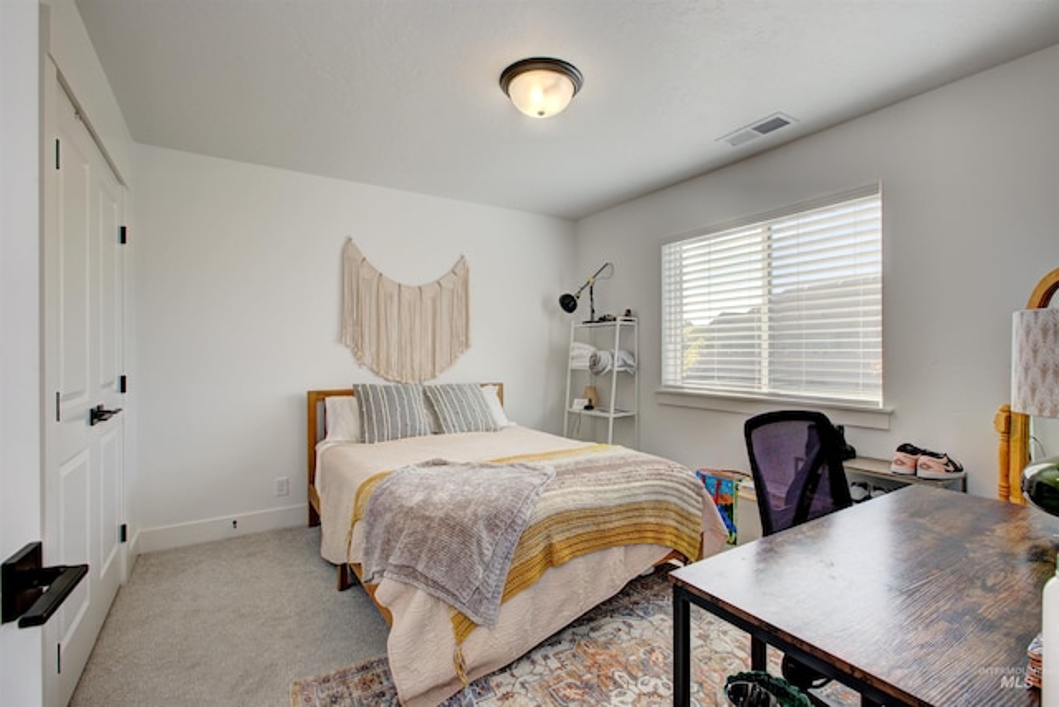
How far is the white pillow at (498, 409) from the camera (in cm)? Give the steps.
Edge pixels: (487, 384), (507, 427)
Real span ~ 37.5 cm
Span in the image = sqrt((507 - 487)**2 + (427 - 384)**2) = 47 px
Focal length ~ 490 px
Distance from the camera = focal length * real span / span in the image = 490 * 37.5 / 47 = 391.0 cm
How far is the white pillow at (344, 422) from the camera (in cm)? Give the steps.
Edge pixels: (342, 395), (342, 442)
Real span ~ 31.5 cm
Span in the image = 442 - 395 = 47 px
Distance from the camera = focal length * real span / span in the image = 490 * 31.5 / 47 = 328.4 cm
